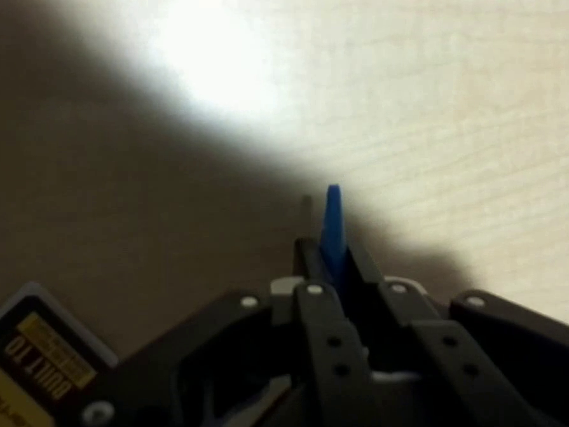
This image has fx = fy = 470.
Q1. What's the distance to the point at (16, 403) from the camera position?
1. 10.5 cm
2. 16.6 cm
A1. 2

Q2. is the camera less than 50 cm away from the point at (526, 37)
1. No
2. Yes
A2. 2

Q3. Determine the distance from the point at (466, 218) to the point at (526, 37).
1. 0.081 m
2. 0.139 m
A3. 1

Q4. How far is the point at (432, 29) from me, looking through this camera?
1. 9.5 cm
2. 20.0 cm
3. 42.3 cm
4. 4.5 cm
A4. 2

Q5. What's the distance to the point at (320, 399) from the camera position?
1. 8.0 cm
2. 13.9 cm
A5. 1

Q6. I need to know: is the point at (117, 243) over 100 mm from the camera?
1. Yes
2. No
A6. 1

